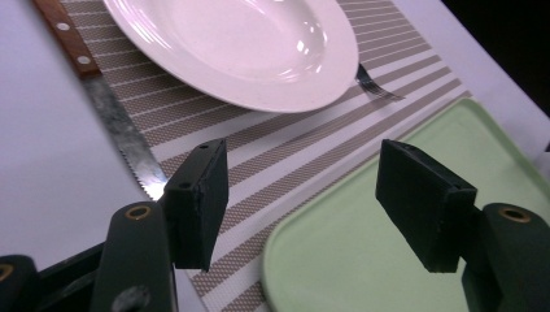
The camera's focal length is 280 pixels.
The estimated depth of the empty pale green tray at [363, 259] from the camera is 199 millimeters.
Comparing the wooden-handled knife at [97, 83] with the striped placemat at [311, 142], the object at greater depth is the striped placemat.
Comparing the point at [295, 186] and the white plate at [240, 44], the smaller distance from the camera belongs to the point at [295, 186].
Looking through the camera, the point at [23, 142] is about 150 millimeters away.
In this photo, of the point at [398, 243] and the point at [405, 53], the one closer to the camera is the point at [398, 243].
The camera sees the point at [78, 226] at a depth of 142 millimeters.
The camera is separated from the point at [153, 185] by 165 millimeters.
In camera coordinates, the point at [30, 209] has a depth of 138 millimeters.
